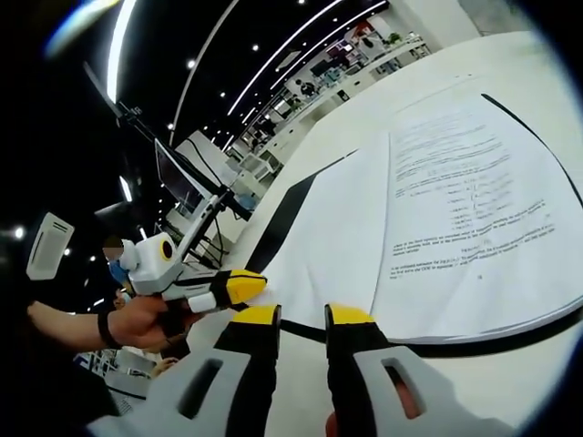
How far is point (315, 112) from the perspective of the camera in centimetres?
263.5

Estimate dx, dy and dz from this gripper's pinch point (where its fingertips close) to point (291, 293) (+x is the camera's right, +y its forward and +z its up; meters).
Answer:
(-0.012, 0.078, -0.016)

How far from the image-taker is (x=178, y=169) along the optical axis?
427 mm

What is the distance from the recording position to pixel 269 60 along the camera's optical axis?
11.886 feet

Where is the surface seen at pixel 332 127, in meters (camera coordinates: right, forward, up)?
(0.125, 0.632, 0.350)

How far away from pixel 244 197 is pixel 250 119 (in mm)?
2660

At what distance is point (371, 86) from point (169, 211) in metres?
5.885

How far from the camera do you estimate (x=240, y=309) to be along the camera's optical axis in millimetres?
279

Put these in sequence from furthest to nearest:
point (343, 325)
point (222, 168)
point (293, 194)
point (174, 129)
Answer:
point (222, 168), point (174, 129), point (293, 194), point (343, 325)

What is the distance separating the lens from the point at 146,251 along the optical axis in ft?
0.578

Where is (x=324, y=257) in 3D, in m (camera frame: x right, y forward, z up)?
(0.028, 0.202, -0.036)

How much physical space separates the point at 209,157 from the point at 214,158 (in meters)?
0.154

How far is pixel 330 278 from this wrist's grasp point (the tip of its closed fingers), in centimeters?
5.6

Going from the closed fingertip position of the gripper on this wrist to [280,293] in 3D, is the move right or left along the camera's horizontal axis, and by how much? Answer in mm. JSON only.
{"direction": "left", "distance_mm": 26}

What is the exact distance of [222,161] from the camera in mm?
4289

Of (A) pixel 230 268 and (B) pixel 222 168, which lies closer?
(A) pixel 230 268

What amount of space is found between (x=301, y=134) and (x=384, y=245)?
254.9 cm

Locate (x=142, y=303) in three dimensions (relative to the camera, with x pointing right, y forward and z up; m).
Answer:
(-0.197, 0.168, -0.102)

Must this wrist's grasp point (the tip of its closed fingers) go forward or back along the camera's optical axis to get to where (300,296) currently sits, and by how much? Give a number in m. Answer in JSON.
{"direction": "forward", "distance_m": 0.062}

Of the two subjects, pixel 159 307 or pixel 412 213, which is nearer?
pixel 412 213

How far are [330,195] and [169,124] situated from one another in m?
4.412

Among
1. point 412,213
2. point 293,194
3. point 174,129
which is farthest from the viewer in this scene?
point 174,129

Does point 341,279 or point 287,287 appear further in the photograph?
point 287,287

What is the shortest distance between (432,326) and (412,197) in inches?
4.63

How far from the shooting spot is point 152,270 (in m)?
0.172

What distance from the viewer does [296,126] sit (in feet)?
7.868

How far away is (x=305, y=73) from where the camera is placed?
4352 mm
